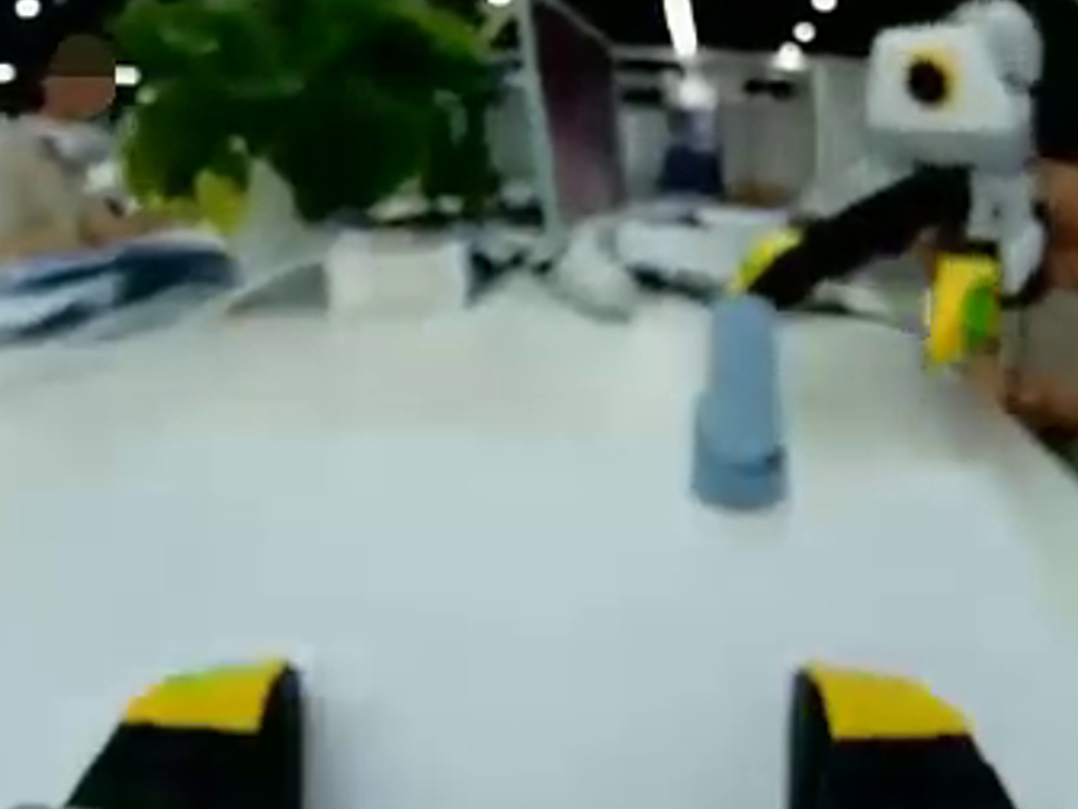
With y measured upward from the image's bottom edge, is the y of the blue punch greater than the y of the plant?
no
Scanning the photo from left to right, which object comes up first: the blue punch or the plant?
the plant
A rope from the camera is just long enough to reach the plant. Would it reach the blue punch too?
yes
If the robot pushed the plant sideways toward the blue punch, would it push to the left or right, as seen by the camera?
right
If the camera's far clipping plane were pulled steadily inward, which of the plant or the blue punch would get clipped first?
the plant
